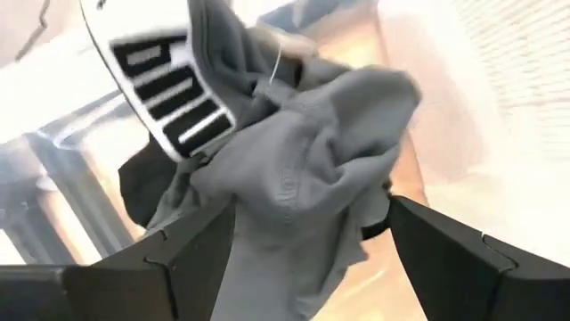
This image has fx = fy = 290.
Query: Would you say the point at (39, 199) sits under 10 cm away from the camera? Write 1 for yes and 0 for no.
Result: 0
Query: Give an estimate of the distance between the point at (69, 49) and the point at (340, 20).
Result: 22.9 cm.
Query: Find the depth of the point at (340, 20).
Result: 24.9 cm.
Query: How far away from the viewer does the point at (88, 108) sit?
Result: 24.0 cm.
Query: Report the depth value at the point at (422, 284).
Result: 8.5 cm.
